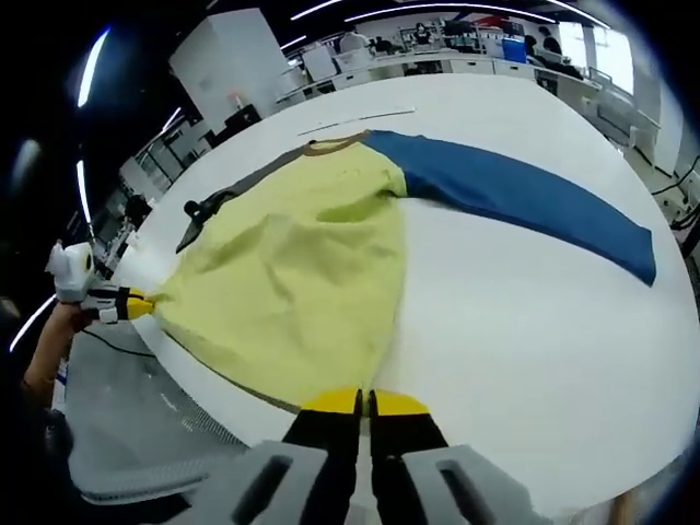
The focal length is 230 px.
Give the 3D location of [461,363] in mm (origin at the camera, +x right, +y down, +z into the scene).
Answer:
(63, 52, 130)

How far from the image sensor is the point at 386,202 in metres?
0.207

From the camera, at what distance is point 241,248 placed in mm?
231

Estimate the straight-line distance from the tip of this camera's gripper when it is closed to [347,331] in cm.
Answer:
3.4

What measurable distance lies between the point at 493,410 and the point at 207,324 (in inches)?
9.56

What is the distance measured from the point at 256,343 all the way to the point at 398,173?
210 millimetres

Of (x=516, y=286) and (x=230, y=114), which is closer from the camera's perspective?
(x=516, y=286)

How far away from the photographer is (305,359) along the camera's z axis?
13.9cm

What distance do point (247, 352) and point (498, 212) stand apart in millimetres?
242

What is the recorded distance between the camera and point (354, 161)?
0.293 m

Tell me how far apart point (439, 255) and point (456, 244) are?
0.019m

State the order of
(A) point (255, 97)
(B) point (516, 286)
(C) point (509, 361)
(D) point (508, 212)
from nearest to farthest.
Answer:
(C) point (509, 361) < (B) point (516, 286) < (D) point (508, 212) < (A) point (255, 97)

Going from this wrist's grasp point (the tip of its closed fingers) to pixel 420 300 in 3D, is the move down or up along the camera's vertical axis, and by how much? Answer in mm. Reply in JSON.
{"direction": "up", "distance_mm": 42}

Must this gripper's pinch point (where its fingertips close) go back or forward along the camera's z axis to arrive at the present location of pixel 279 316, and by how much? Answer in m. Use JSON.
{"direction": "forward", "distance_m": 0.035}

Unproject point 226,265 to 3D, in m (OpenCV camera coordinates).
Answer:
(-0.153, -0.019, 0.231)

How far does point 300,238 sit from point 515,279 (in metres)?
0.173

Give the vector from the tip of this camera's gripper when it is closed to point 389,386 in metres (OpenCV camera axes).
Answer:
(0.007, 0.012, 0.009)

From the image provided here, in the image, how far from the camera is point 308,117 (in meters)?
0.582

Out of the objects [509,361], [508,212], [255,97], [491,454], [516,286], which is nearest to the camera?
[491,454]

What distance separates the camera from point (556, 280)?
5.14 inches

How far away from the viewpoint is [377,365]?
0.460ft

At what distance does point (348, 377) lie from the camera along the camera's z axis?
0.127 m

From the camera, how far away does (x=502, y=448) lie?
3.59 inches

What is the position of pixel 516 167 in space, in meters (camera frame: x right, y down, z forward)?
(0.180, -0.132, 0.199)

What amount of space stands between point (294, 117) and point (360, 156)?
1.988ft

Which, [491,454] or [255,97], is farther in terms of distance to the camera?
[255,97]

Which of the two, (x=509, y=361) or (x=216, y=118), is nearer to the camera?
(x=509, y=361)
